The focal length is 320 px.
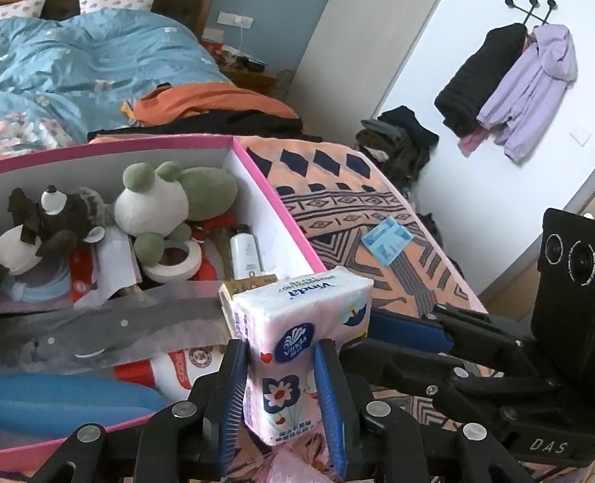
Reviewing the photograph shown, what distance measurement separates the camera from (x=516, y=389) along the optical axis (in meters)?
0.10

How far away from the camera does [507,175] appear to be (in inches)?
49.04

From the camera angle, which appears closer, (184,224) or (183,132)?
(184,224)

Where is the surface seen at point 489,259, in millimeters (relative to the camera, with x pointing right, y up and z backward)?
(940, -71, -1369)

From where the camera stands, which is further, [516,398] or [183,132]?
[183,132]

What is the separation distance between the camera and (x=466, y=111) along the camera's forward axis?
123.4 centimetres

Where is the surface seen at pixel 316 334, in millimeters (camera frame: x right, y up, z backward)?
(7, -34, -114)

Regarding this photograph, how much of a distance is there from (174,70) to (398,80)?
128.0 centimetres

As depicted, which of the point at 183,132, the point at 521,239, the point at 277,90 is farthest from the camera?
the point at 277,90

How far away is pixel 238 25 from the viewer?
70.37 inches

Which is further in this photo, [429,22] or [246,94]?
[429,22]

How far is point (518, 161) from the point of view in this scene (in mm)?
1188

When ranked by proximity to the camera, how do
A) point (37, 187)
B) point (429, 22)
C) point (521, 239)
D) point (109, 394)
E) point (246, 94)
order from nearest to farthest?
1. point (109, 394)
2. point (37, 187)
3. point (246, 94)
4. point (521, 239)
5. point (429, 22)

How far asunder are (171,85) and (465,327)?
3.237ft

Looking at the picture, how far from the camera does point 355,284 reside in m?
0.13

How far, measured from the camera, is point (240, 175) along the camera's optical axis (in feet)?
1.06

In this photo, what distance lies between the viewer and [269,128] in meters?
0.71

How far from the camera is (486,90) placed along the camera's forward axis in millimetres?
1143

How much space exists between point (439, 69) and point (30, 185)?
1.80m

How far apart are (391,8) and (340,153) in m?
1.60

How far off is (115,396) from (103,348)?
0.05 m

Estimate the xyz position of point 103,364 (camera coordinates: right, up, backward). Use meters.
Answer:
(-0.142, -0.088, -0.191)

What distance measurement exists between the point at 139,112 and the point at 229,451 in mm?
845
